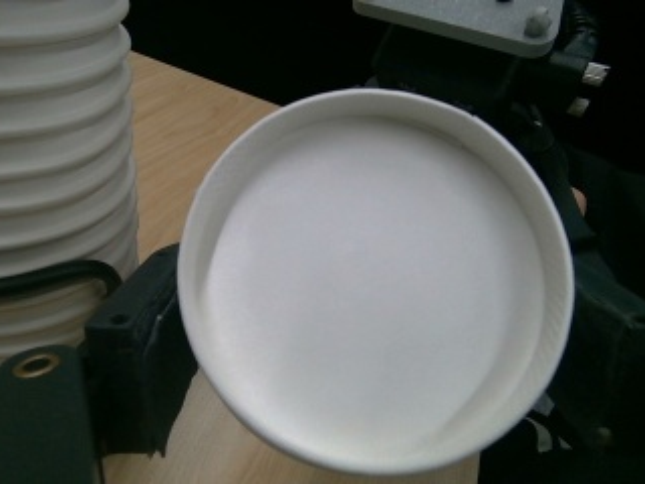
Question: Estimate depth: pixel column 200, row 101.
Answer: 522 millimeters

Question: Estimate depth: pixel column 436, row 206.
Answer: 76 millimeters

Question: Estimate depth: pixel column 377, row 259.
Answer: 75 millimeters

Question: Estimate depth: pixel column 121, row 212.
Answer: 160 millimeters

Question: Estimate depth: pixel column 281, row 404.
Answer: 69 millimeters

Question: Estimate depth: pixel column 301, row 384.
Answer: 70 millimeters

